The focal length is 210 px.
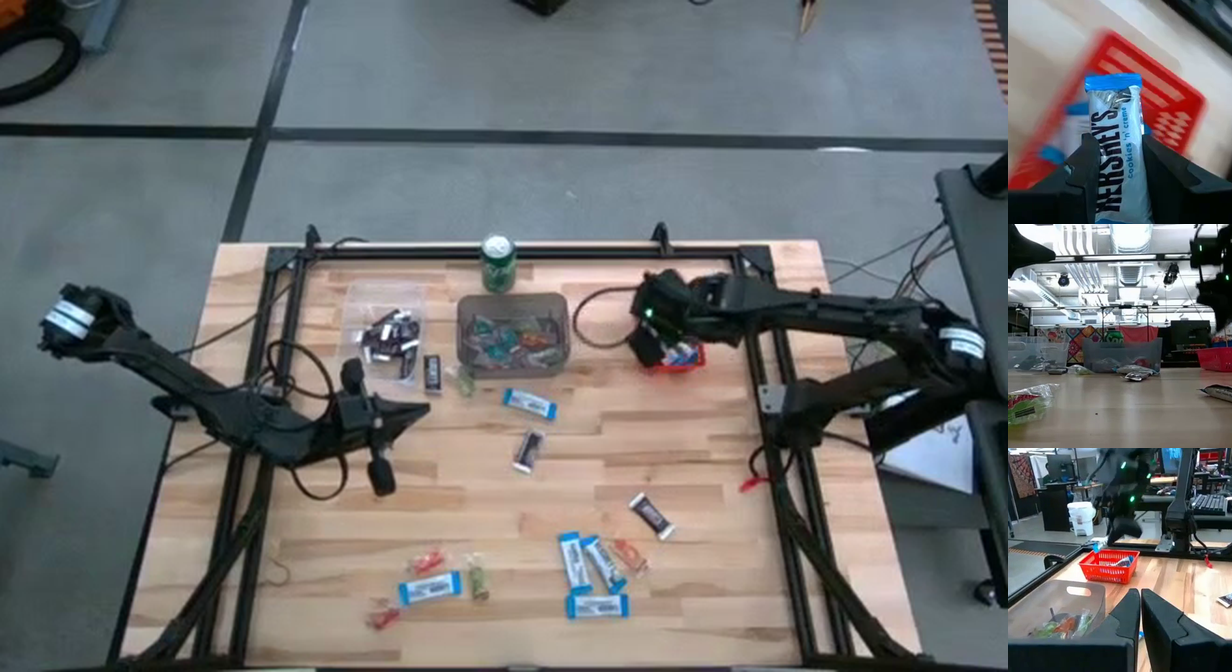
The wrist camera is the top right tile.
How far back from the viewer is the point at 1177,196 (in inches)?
2.66

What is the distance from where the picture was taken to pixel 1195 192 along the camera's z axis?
59 mm

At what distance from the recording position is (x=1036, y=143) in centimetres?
19.9

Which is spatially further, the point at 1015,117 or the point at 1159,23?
the point at 1159,23

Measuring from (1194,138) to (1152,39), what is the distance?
0.126 m

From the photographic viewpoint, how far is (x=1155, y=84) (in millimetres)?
208

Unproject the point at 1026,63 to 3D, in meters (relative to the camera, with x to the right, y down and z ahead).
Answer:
(-0.092, -0.048, 0.203)

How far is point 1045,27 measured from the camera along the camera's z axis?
212 mm

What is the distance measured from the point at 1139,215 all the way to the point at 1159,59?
196 millimetres

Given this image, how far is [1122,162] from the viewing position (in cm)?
9.5

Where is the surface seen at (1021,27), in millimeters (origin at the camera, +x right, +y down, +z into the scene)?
(-98, -84, 204)

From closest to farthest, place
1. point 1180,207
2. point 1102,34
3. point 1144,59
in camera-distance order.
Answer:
point 1180,207 → point 1144,59 → point 1102,34

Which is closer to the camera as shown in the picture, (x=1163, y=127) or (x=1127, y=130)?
(x=1127, y=130)

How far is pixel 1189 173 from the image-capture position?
2.72 inches

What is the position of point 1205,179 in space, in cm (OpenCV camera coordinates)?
(2.6, 2.0, 6.7)

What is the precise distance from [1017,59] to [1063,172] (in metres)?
0.174

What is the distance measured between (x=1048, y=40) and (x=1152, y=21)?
123mm

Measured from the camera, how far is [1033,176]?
193 millimetres

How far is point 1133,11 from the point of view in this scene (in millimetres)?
246

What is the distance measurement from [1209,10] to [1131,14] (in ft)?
0.299

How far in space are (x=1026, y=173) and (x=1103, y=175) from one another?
13.0cm

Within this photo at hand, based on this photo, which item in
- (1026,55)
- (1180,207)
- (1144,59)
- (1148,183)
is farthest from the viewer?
(1026,55)
